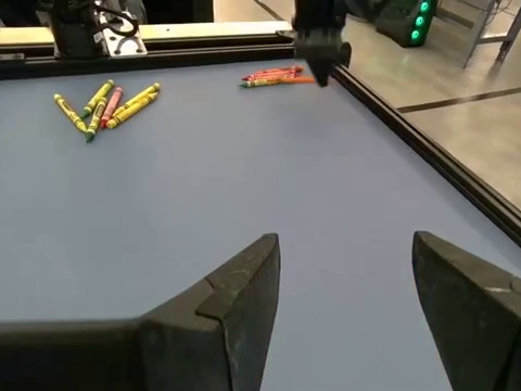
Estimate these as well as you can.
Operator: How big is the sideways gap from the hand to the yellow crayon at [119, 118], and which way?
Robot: left by 0.244 m
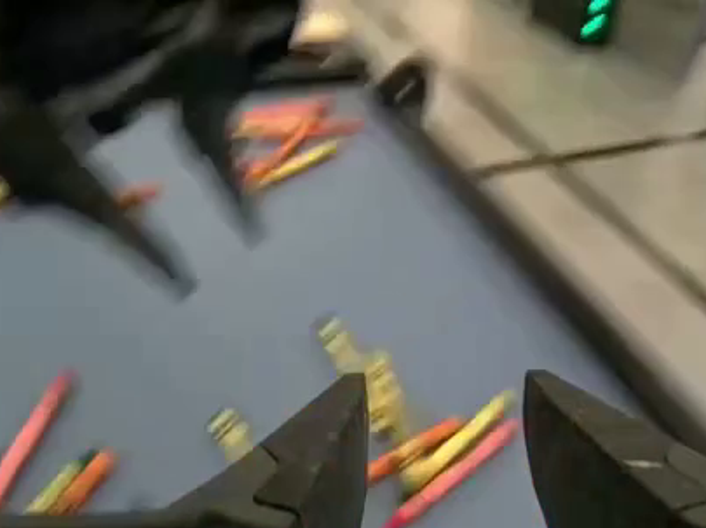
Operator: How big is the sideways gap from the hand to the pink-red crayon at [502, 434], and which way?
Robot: right by 0.047 m
